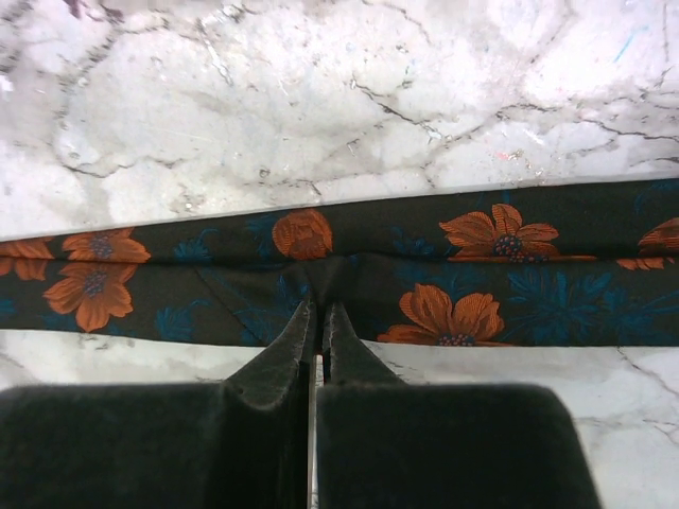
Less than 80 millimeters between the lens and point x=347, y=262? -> no
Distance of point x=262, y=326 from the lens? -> It's 6.8 inches away.
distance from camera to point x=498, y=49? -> That's 5.2 inches.
